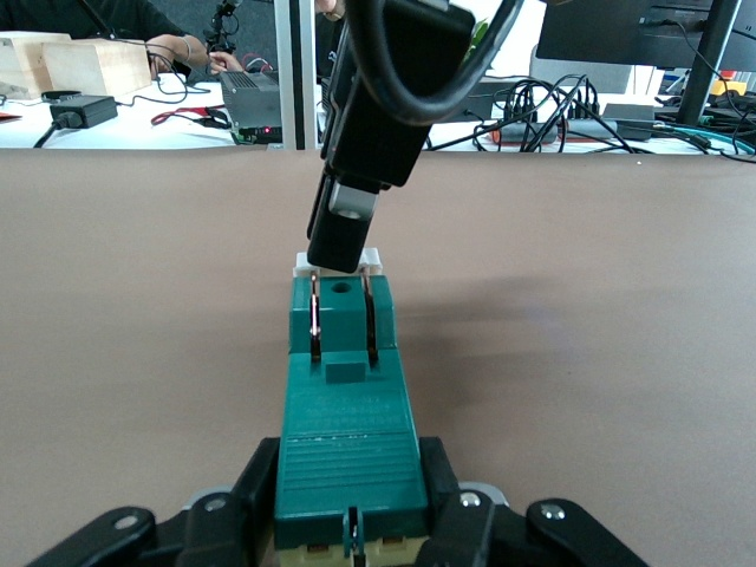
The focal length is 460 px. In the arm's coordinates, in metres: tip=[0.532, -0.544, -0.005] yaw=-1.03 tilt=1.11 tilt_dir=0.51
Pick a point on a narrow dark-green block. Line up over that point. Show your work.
Narrow dark-green block: at (350, 408)
Spot straight below the gripper: (352, 461)
Gap right in the picture ≈ -0.001 m
Gap up in the picture ≈ -0.001 m
Picture right, in the arm's axes = (cos(yaw), sin(yaw)) = (cos(-1.03), sin(-1.03)) = (0.515, -0.857)
Picture up, in the arm's axes = (-sin(yaw), cos(yaw)) = (0.857, 0.515)
Move = gap right × picture right + gap up × picture up = -0.001 × (0.515, -0.857) + (-0.001) × (0.857, 0.515) = (-0.001, 0.000) m
Goal = tip + move = (0.532, -0.544) + (-0.001, 0.000) = (0.531, -0.544) m
Length of the move = √((-0.001)² + 0.000²) = 0.001 m
Lined up to begin with (within 0.02 m)? 0.001 < 0.02, so yes
